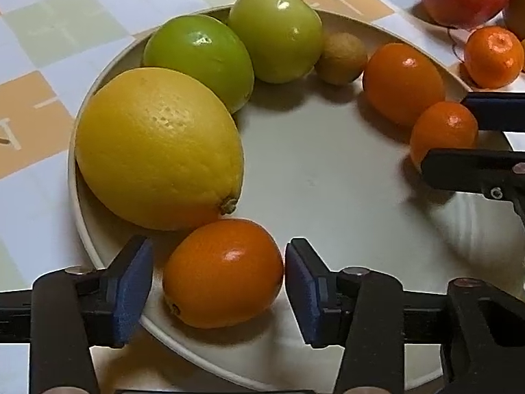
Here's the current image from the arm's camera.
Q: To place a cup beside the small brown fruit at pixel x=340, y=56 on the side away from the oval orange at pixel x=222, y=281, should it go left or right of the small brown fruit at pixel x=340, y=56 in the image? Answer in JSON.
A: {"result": "right"}
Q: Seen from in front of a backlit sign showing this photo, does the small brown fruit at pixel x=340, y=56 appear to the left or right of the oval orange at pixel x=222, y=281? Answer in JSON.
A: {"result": "right"}
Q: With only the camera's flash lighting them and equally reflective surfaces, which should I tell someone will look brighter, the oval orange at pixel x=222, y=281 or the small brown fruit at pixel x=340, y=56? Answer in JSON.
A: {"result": "the oval orange"}
